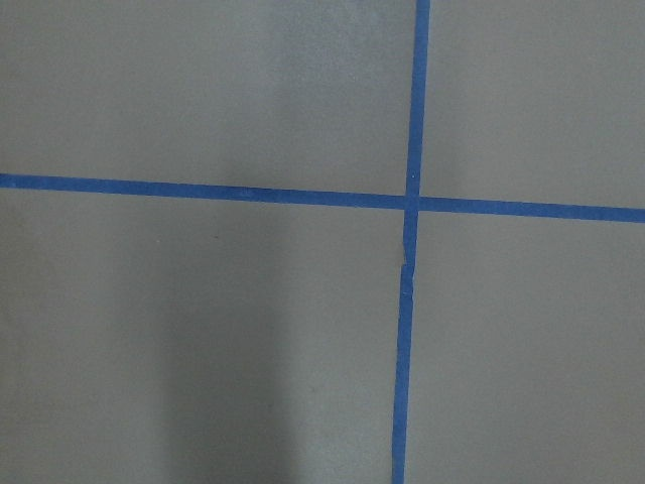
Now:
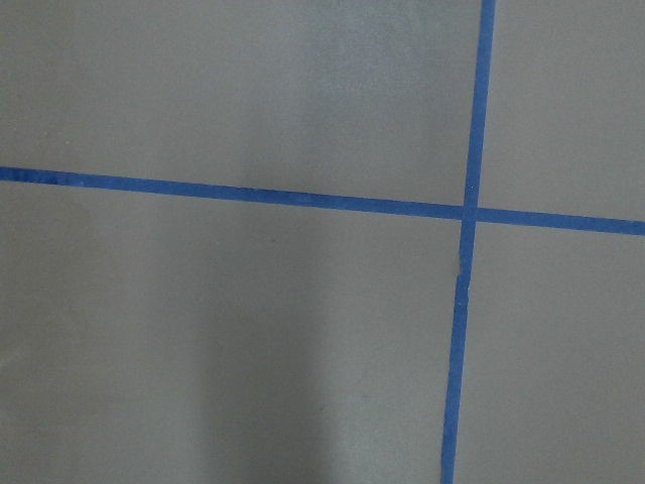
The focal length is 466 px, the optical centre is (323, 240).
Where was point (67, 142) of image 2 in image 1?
out of view
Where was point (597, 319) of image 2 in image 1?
[539, 303]
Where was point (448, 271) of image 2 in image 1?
[393, 261]
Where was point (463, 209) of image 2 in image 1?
[405, 198]
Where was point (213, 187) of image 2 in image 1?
[151, 183]
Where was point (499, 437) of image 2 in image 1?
[448, 424]
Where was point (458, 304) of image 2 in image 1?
[403, 293]
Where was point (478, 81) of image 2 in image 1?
[416, 70]
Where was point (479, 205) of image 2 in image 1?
[420, 194]
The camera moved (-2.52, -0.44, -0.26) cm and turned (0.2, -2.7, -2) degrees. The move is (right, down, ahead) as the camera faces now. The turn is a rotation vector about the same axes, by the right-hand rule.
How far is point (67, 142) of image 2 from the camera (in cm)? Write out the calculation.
Same point in image 1: out of view, so can't triangulate
Depth by eye ≈ 35.4 cm
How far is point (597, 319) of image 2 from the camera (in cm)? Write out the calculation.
Same point in image 1: (539, 303)
Lens distortion: small
Corrected for the turn = (539, 303) rotated by (-0.2, 2.7, 2) degrees = (564, 314)
Parallax in x = 564 - 597 = -33 px
Pixels from centre = 564 - 323 = 241 px
Depth = (focal length × move right - pixels from centre × move ahead) / parallax = (466 × (-2.52) - 241 × (-0.26)) / (-33) = (-1174.32 - (-62.66)) / (-33) = -1111.66 / (-33) = 33.7 cm
